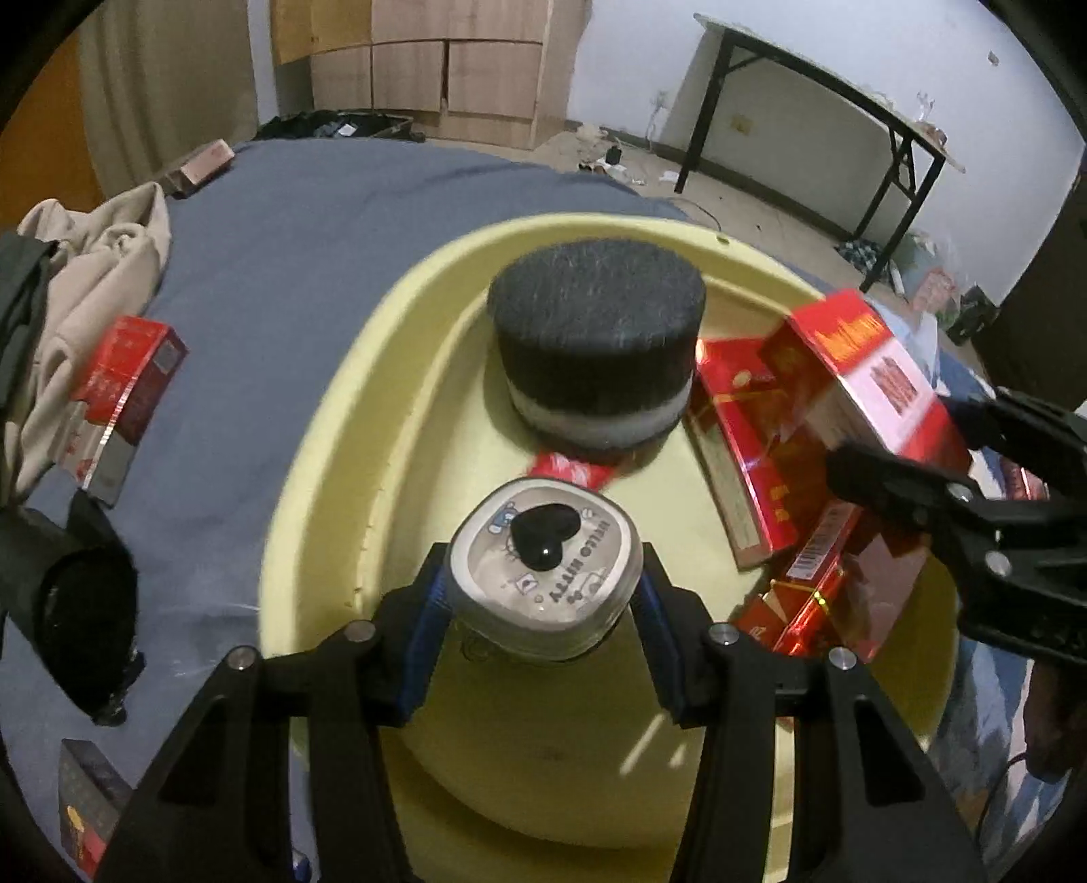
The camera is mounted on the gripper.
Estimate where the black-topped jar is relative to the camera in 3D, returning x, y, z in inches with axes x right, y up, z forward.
(0.6, 1.1, 4.1)
